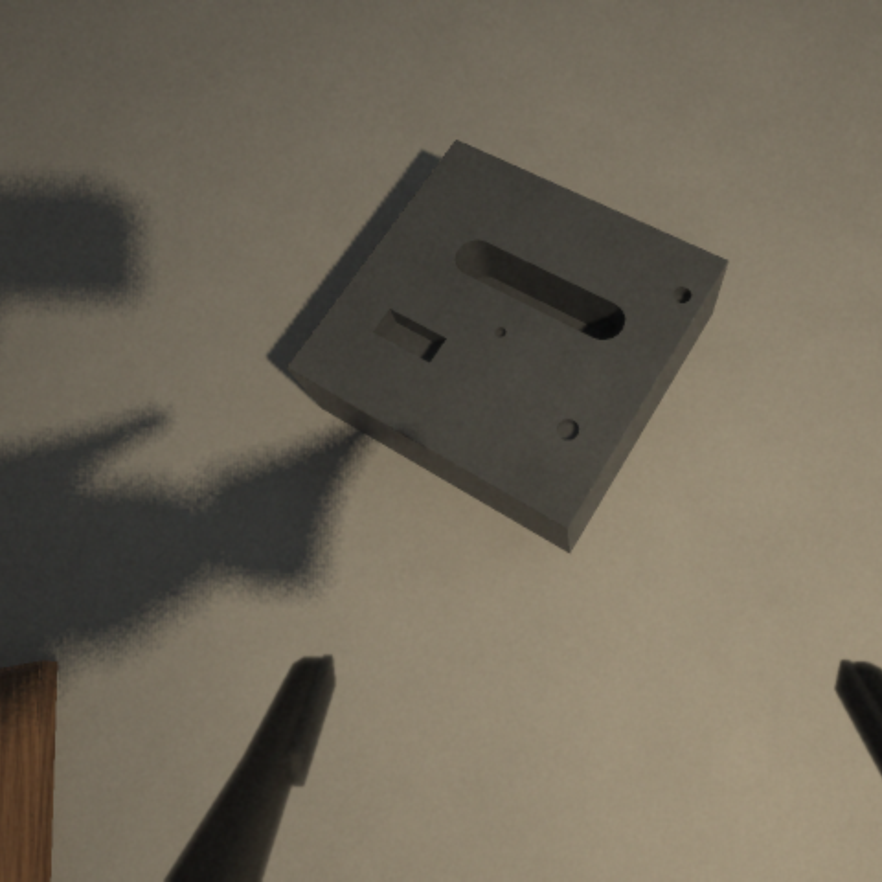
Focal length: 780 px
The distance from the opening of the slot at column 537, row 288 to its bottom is 1.2in.
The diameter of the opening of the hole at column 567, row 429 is 0.4in.
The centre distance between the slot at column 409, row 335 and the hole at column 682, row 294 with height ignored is 4.7in.
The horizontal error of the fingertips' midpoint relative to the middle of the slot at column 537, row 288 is 6.7in.
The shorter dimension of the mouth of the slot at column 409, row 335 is 0.5in.
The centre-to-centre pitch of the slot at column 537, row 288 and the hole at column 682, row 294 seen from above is 2.4in.
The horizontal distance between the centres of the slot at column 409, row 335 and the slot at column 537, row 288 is 2.3in.
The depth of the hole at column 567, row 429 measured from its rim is 0.2in.
